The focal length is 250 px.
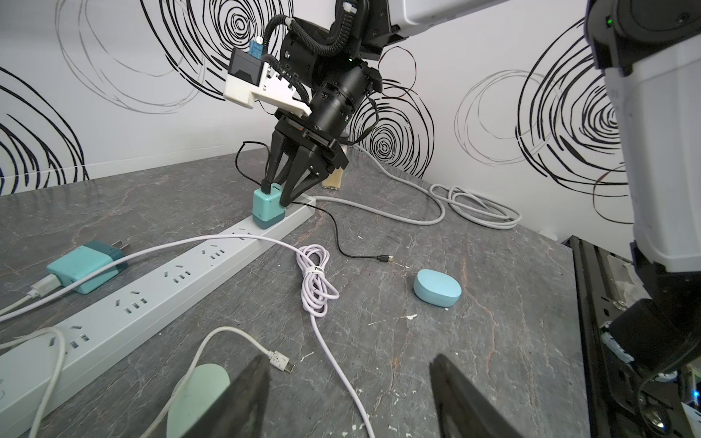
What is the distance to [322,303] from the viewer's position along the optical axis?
273mm

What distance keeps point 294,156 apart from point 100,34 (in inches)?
14.42

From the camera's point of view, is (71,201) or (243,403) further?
(71,201)

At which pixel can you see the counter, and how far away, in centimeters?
[504,285], 38.1 centimeters

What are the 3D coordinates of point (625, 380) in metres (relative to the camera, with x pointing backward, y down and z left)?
(-0.275, 0.167, -0.312)

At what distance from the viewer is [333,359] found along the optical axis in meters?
0.236

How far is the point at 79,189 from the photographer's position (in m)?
0.377

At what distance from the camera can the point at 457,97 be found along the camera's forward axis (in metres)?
0.600

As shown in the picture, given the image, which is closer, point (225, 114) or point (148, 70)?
point (148, 70)

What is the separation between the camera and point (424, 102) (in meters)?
0.651

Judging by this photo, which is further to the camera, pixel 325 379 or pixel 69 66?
pixel 69 66

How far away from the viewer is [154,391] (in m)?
0.200

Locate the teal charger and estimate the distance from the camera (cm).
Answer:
(267, 212), 31.6 cm

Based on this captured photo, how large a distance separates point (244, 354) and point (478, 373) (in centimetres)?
24.2

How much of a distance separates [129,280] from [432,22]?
42.9cm

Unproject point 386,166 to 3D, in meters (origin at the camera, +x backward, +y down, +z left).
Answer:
(-0.687, -0.145, -0.107)

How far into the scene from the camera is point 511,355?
28.6 cm

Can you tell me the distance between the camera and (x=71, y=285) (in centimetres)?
23.8

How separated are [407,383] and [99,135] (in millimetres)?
596
